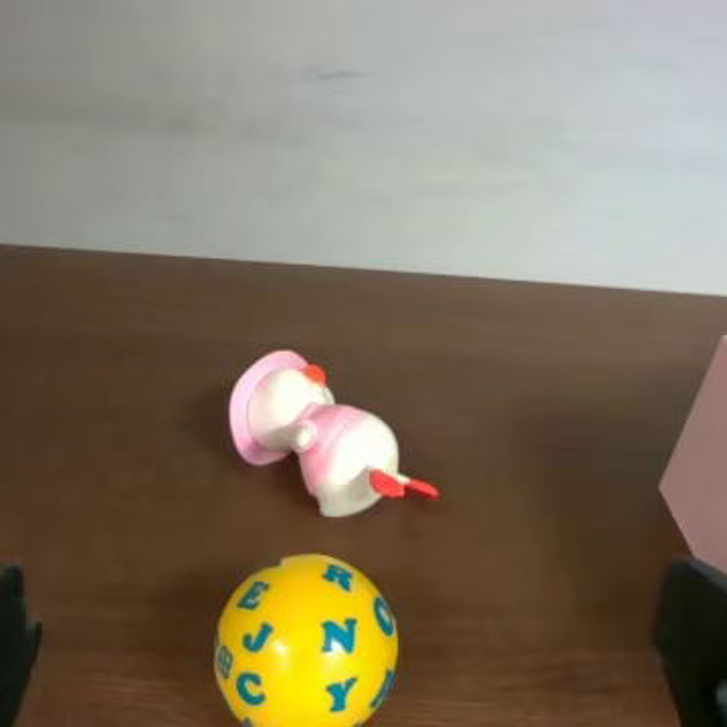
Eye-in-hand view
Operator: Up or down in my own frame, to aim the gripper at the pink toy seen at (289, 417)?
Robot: Down
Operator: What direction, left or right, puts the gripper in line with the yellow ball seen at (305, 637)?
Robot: Left
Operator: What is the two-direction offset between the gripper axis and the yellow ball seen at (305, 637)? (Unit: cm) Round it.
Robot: Left 2 centimeters, then down 11 centimeters
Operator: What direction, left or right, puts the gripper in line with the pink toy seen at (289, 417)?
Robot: Left
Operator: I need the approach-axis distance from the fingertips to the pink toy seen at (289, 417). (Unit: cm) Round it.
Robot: 23 centimeters
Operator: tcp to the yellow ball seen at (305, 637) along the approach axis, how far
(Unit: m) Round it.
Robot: 0.09 meters
